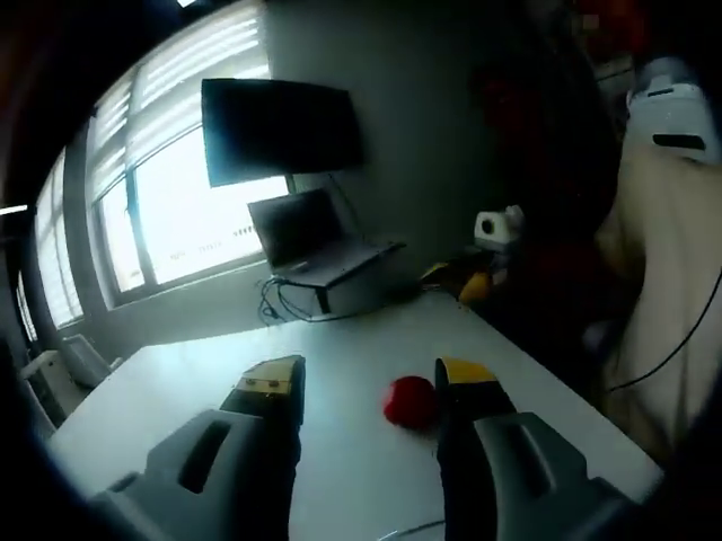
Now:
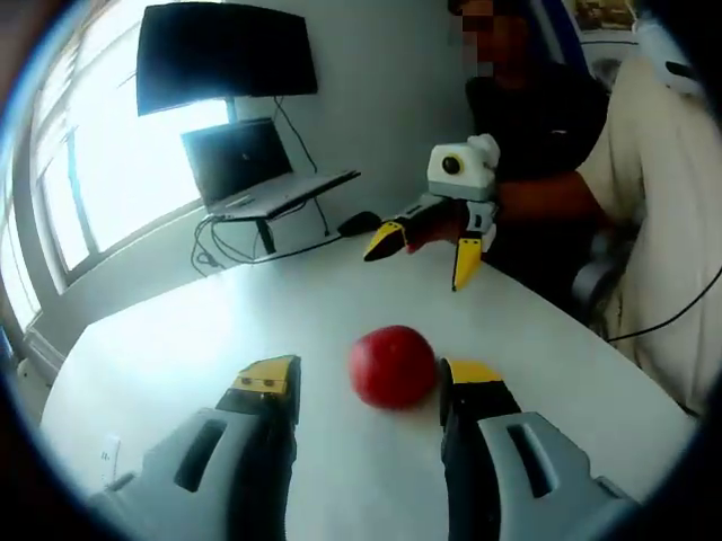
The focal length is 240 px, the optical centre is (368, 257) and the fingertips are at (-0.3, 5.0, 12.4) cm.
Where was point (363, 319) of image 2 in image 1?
[398, 370]
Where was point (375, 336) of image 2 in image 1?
[402, 379]
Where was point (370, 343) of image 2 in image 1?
[398, 384]
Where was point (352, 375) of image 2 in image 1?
[381, 405]
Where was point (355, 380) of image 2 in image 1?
[382, 407]
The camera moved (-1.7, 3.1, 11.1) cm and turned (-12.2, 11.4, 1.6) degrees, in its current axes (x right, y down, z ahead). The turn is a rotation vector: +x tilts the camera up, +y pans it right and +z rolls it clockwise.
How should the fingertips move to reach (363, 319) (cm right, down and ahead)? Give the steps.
Match in image 1: (398, 370)
Lens distortion: too large to triangulate
Depth by eye ≈ 27.1 cm
Right of the camera ≈ -0.5 cm
Down from the camera ≈ 7.2 cm
Offset = (right, down, depth) - fingertips = (-0.5, 7.2, 27.1) - (-0.3, 5.0, 12.4) = (-0.2, 2.2, 14.7) cm
Between the fingers? no
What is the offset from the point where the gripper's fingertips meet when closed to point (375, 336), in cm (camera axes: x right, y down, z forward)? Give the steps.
Match in image 1: (402, 379)
Lens distortion: too large to triangulate
Depth by eye ≈ 15.7 cm
Right of the camera ≈ 0.5 cm
Down from the camera ≈ 5.4 cm
Offset = (right, down, depth) - fingertips = (0.5, 5.4, 15.7) - (-0.3, 5.0, 12.4) = (0.8, 0.4, 3.3) cm
Between the fingers? no
